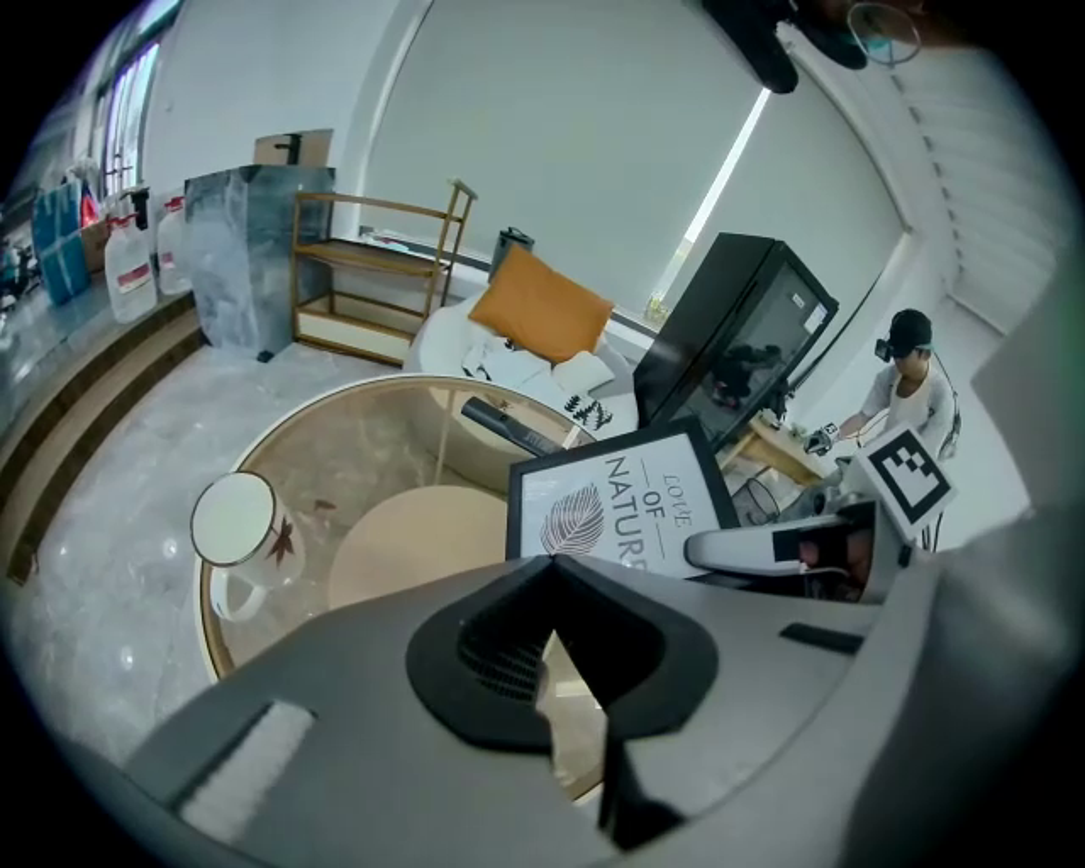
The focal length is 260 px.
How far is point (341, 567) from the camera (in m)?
0.361
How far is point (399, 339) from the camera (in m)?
0.968
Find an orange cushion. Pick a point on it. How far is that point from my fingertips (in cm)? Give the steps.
Where the fingertips would meet: at (565, 547), depth ≈ 11.0 cm
Orange cushion: at (533, 306), depth ≈ 99.7 cm
Forward = object depth - fingertip depth = 99.7 - 11.0 = 88.7 cm
Right of the fingertips ≈ -6.8 cm
Down from the fingertips ≈ -56.5 cm
Distance = sqrt(forward^2 + right^2 + down^2) = sqrt(88.7^2 + (-6.8)^2 + (-56.5)^2) = 105.4 cm
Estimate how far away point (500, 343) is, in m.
1.004
